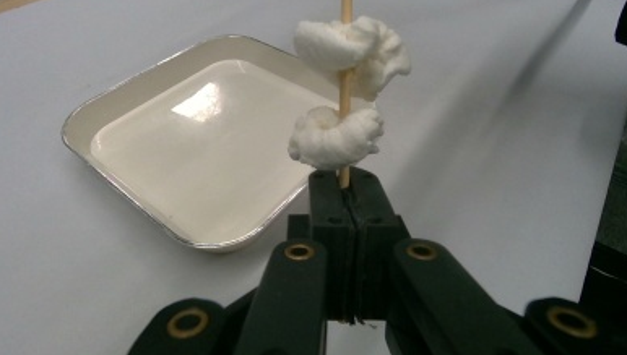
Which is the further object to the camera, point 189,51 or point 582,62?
point 582,62

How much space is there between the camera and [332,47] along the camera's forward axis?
0.282 feet

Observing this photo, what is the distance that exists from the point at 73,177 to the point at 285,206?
0.425 feet

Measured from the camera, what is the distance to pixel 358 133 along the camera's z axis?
84 mm

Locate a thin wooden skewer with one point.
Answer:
(346, 5)

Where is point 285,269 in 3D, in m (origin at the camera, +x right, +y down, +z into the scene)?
(-0.005, 0.017, 0.066)

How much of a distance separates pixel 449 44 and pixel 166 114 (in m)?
0.241

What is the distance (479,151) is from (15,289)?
0.259 m

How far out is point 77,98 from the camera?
249 mm

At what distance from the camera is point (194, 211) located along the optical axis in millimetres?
186

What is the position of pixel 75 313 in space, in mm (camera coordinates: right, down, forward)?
(-105, 60, 151)

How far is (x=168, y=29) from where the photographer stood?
316mm

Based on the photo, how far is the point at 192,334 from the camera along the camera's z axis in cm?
5.5

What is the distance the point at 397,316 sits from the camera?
0.073m

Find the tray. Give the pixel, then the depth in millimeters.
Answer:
(122, 115), 232 millimeters

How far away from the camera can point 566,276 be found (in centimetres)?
17.0

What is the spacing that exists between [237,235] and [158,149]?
0.271 feet

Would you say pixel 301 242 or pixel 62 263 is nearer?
pixel 301 242

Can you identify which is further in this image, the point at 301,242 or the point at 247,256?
the point at 247,256
